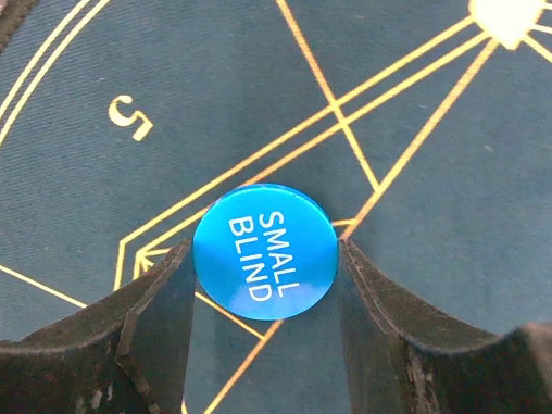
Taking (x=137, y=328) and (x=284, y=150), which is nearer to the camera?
(x=137, y=328)

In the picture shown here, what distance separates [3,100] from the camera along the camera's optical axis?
0.526ft

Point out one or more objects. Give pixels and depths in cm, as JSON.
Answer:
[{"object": "dark-blue mat", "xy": [458, 127], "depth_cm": 14.9}, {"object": "blue disc", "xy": [265, 251], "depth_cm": 13.9}]

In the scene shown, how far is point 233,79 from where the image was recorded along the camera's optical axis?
15.2 cm

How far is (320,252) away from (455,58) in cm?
8.2

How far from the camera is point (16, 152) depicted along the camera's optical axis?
165 millimetres

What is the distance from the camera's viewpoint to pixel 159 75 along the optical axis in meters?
0.153

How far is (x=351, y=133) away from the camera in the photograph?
0.500 feet

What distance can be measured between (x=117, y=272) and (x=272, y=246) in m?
0.073

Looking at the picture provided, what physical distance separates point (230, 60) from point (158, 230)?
7.0cm

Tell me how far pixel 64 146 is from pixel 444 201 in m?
0.144

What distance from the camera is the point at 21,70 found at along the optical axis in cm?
15.7

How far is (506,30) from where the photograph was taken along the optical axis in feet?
0.458

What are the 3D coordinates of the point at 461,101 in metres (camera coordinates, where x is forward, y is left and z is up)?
(0.146, -0.065, 0.037)

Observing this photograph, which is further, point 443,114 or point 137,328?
point 443,114

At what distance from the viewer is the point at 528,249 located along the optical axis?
0.514ft

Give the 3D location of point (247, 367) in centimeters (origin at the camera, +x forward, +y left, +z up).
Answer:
(17.8, 1.2, -6.7)

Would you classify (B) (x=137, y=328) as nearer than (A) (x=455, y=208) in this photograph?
Yes
